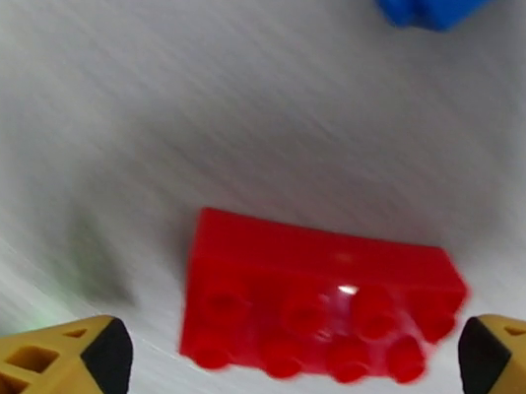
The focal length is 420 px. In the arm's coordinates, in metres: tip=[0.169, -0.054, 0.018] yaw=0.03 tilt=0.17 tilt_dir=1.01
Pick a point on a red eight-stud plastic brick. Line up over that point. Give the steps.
Red eight-stud plastic brick: pixel (318, 308)
Where the gripper would land: (291, 355)
Offset right in the image ≈ 0.005 m
Offset up in the image ≈ 0.020 m
Image right, in the arm's axes = (cos(yaw), sin(yaw)) = (cos(0.03), sin(0.03)) = (1.000, 0.030)
Image up, in the arm's axes = (-sin(yaw), cos(yaw)) = (-0.030, 1.000)
Move = offset right · image right + offset up · image up = 0.005 · (1.000, 0.030) + 0.020 · (-0.030, 1.000) = (0.004, 0.020) m
Goal = tip + move = (0.169, -0.054) + (0.004, 0.020) = (0.173, -0.034) m
Length of the move = √(0.004² + 0.020²) = 0.02040 m
Lined up before moving (within 0.02 m)? 0.02040 ≥ 0.02, so no
